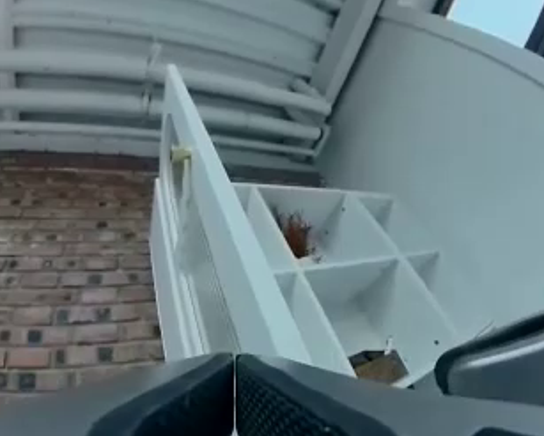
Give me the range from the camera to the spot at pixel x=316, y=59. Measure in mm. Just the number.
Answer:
1633
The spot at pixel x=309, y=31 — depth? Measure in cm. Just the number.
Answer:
147.4
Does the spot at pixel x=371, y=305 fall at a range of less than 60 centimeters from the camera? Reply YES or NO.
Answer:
NO
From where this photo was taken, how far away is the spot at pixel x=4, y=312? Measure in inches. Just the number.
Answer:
18.8
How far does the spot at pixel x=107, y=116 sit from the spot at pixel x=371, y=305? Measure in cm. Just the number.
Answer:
134.8
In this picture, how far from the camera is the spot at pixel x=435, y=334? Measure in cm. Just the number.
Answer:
69.0
